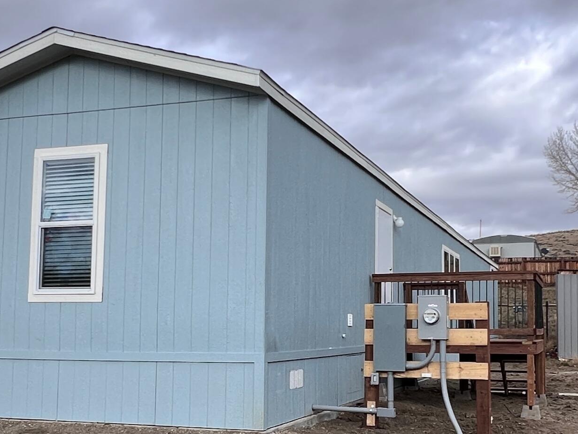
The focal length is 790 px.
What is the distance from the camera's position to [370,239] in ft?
31.8

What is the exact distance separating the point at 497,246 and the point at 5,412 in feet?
99.8

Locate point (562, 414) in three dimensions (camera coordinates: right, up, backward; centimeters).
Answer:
(317, -230, -889)

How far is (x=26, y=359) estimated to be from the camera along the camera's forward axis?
7.52m

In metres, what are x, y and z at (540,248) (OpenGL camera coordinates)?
(12.56, -1.57, -38.21)

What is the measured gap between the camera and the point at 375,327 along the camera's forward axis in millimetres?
7127

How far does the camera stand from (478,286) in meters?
16.9

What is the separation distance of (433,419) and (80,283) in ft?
12.1

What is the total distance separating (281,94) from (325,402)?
3.07m

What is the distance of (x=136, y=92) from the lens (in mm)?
7292

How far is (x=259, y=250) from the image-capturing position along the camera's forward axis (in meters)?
6.62

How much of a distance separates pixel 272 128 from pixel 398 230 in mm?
5006

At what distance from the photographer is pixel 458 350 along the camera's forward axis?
791 cm

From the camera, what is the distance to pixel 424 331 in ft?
22.5

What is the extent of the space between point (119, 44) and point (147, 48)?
27cm

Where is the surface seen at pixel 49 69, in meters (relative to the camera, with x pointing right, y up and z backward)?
(-2.15, 1.36, -7.75)

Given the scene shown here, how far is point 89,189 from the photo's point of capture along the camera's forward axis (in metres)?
7.43

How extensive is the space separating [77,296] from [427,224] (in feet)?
25.0
